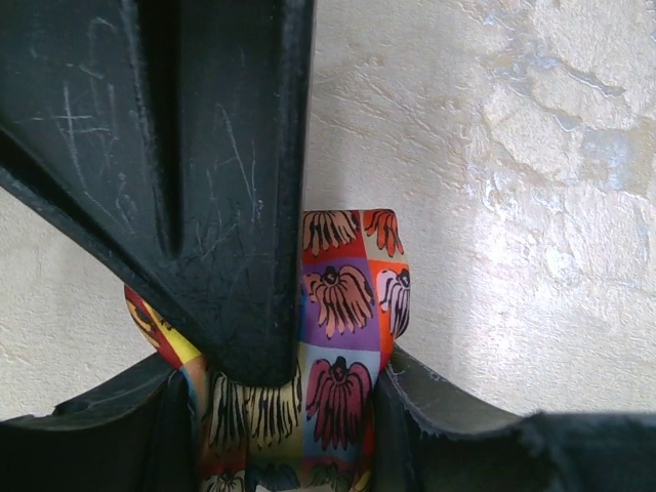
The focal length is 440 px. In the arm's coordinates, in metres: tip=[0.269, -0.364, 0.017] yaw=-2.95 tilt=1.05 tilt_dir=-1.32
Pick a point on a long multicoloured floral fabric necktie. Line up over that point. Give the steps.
Long multicoloured floral fabric necktie: pixel (283, 438)
Spot straight below the gripper: (297, 322)
Gap right in the picture ≈ 0.005 m, ignoring height (the point only appears left of the landing spot because of the viewpoint)
Gap up in the picture ≈ -0.028 m
Picture right, in the arm's axes = (cos(yaw), sin(yaw)) = (cos(-2.95), sin(-2.95)) = (-0.982, -0.190)
Picture up, in the arm's axes = (-sin(yaw), cos(yaw)) = (0.190, -0.982)
Move = gap right × picture right + gap up × picture up = 0.005 × (-0.982, -0.190) + (-0.028) × (0.190, -0.982) = (-0.010, 0.027) m
New position = tip + move = (0.269, -0.364) + (-0.010, 0.027) = (0.259, -0.337) m
Distance to move = √((-0.010)² + 0.027²) = 0.029 m
Already lined up (within 0.02 m)? 0.029 ≥ 0.02, so no
